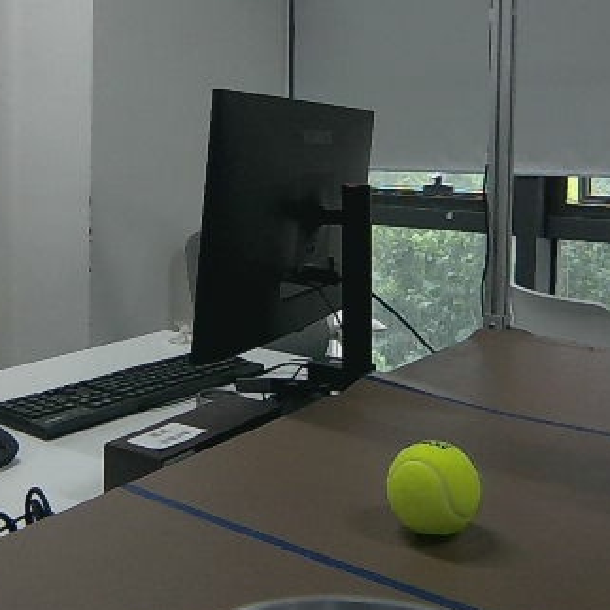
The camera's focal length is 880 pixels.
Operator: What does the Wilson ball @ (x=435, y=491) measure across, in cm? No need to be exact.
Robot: about 7 centimetres
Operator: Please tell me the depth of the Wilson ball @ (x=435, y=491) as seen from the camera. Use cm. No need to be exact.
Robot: about 63 centimetres
